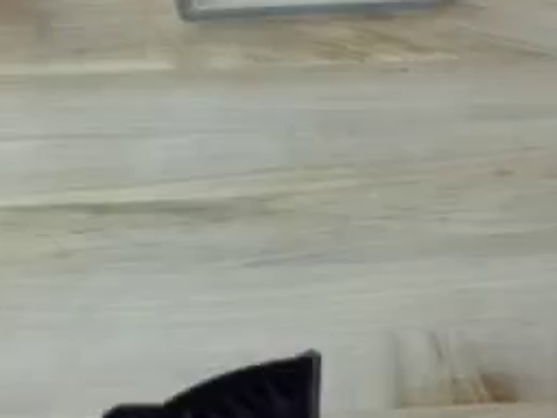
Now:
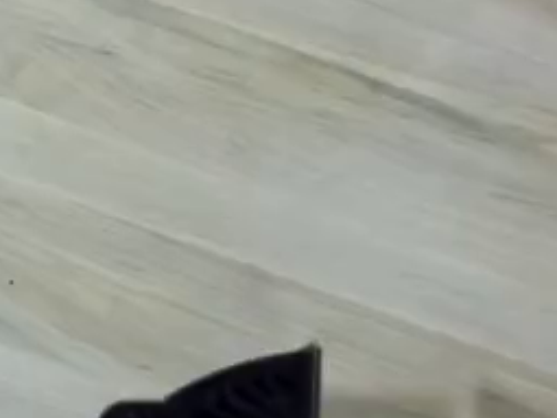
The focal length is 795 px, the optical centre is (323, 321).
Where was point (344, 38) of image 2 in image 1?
[54, 177]
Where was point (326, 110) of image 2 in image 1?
[61, 250]
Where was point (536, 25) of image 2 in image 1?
[228, 97]
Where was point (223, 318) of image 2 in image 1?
out of view
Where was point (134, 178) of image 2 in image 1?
out of view
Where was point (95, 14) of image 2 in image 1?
out of view
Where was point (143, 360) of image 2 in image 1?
out of view
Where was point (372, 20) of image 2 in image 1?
[75, 151]
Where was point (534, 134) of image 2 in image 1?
[261, 196]
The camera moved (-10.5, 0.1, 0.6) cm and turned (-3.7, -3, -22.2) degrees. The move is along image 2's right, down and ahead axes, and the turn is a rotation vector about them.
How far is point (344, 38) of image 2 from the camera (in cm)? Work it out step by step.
Match in image 1: (54, 177)
Lens distortion: small
Corrected for the turn = (54, 177) rotated by (3.7, 3, 22.2) degrees = (178, 43)
Parallax in x = 178 - 344 = -166 px
Pixels from centre = 178 - 323 = -145 px
Depth = (focal length * move right - pixels from centre * move ahead) / parallax = (795 * (-10.5) - (-145) * 0.6) / (-166) = (-8347.5 - (-87)) / (-166) = -8260.5 / (-166) = 49.8 cm
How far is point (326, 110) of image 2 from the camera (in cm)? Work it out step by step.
Match in image 1: (61, 250)
Lens distortion: small
Corrected for the turn = (61, 250) rotated by (3.7, 3, 22.2) degrees = (158, 115)
Parallax in x = 158 - 326 = -168 px
Pixels from centre = 158 - 323 = -165 px
Depth = (focal length * move right - pixels from centre * move ahead) / parallax = (795 * (-10.5) - (-165) * 0.6) / (-168) = (-8347.5 - (-99)) / (-168) = -8248.5 / (-168) = 49.1 cm
